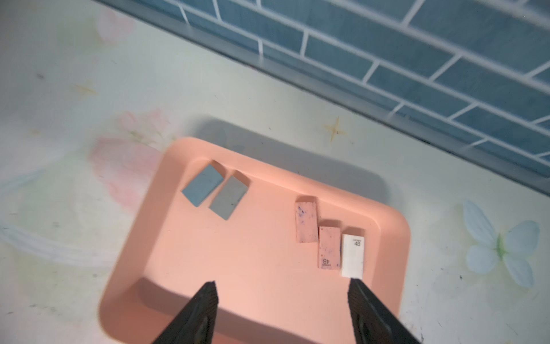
> Looking at this photo, would you say point (x=59, y=307) is nearer to the camera than point (x=126, y=25)? (yes/no)
yes
> Camera distance of point (x=161, y=281), in millimetres? Roughly is fine.
around 225 mm
> Which one is deeper in the image, point (x=303, y=33) or point (x=156, y=207)?
point (x=303, y=33)
> Could you tell me how far apart point (x=59, y=307) and point (x=369, y=279) really are, in millimetres? Roughly is fine.
around 358 mm
> What is the depth value of point (x=369, y=279), in millimetres? Roughly is fine.
around 240 mm
